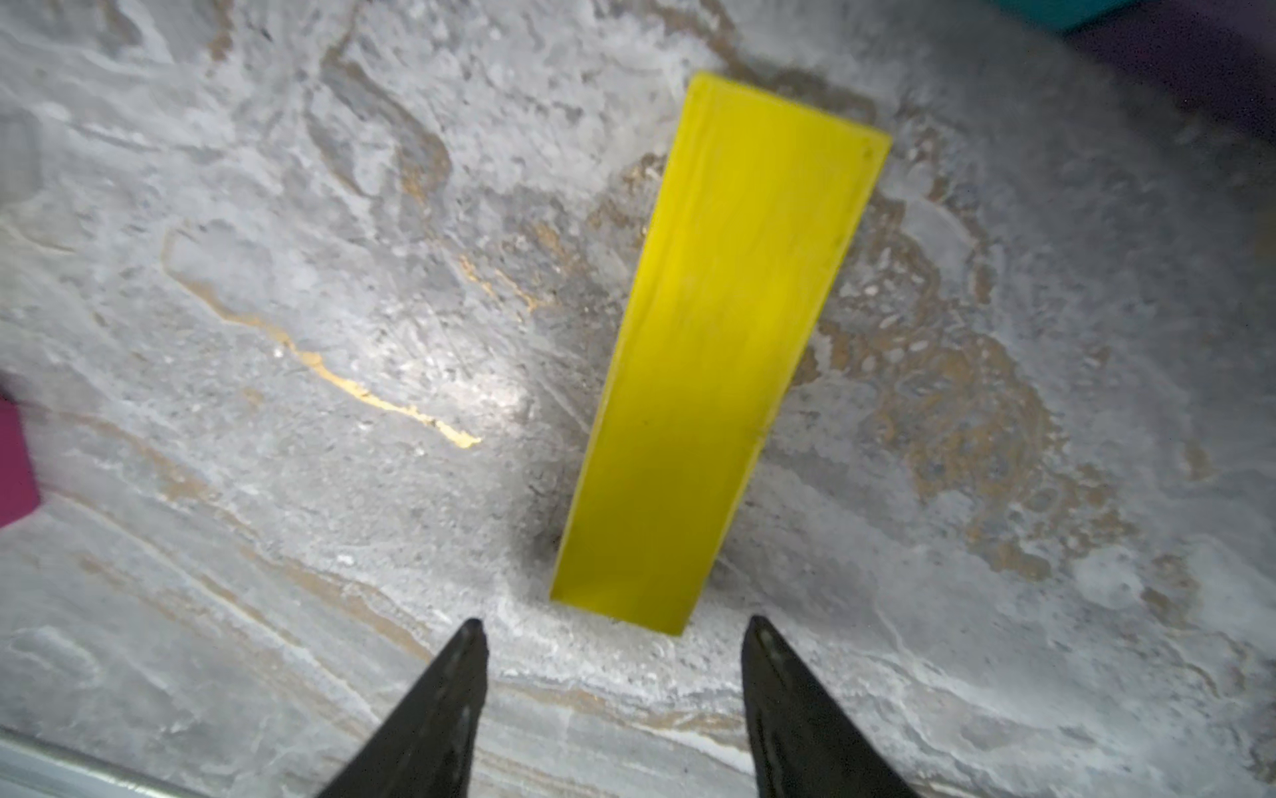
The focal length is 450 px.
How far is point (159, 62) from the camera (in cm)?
7.8
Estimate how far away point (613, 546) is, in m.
0.086
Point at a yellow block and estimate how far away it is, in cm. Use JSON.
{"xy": [773, 170], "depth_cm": 6.4}
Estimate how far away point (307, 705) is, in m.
0.128
